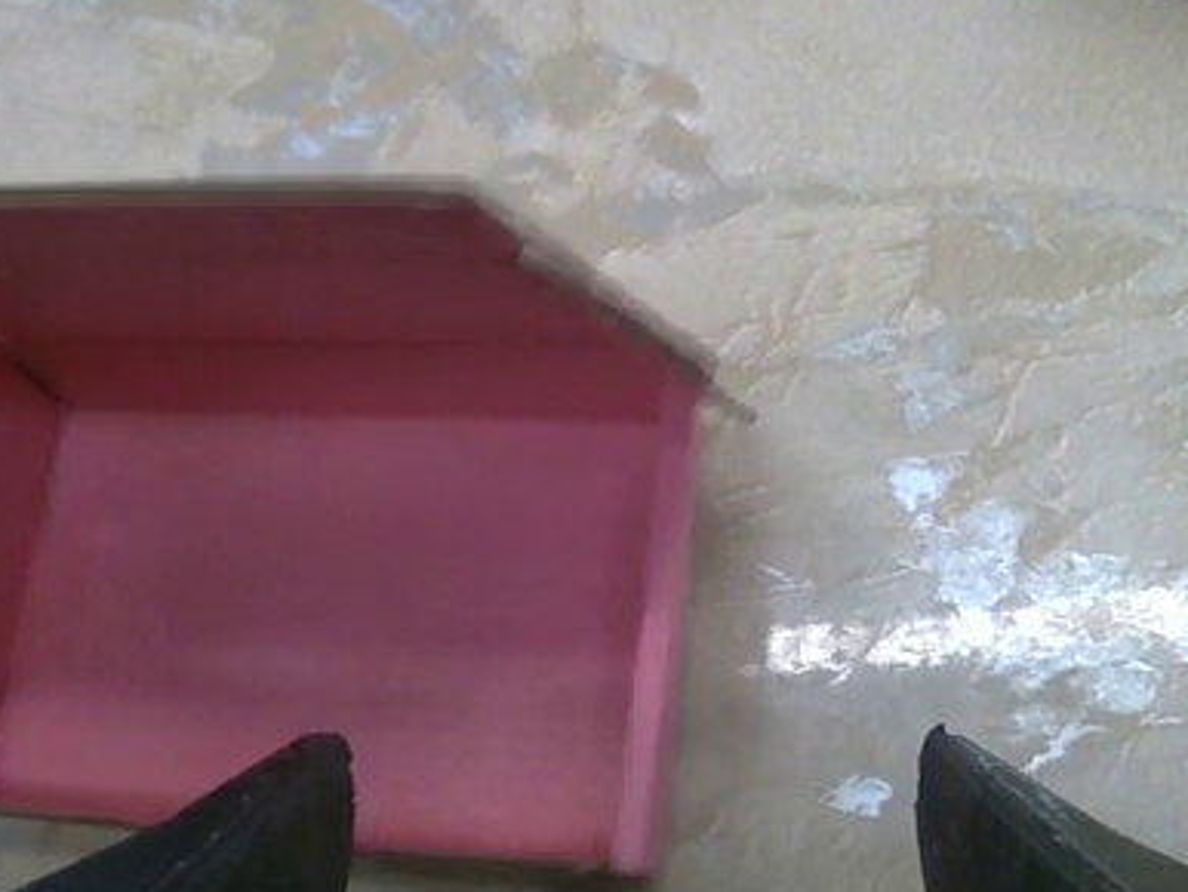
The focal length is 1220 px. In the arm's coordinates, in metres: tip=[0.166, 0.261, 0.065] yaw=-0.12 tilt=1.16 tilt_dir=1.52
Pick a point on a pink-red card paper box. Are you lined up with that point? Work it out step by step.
Pink-red card paper box: pixel (309, 456)
Spot straight below the gripper: (694, 817)
Gap right in the picture ≈ -0.068 m
Gap up in the picture ≈ 0.065 m
Picture right, in the arm's axes = (cos(yaw), sin(yaw)) = (cos(-0.12), sin(-0.12)) = (0.993, -0.120)
Picture up, in the arm's axes = (-sin(yaw), cos(yaw)) = (0.120, 0.993)
Move = gap right × picture right + gap up × picture up = -0.068 × (0.993, -0.120) + 0.065 × (0.120, 0.993) = (-0.060, 0.073) m
New position = tip + move = (0.166, 0.261) + (-0.060, 0.073) = (0.106, 0.334) m
Length of the move = √((-0.060)² + 0.073²) = 0.094 m
Lined up (within 0.02 m)? 0.094 ≥ 0.02, so no
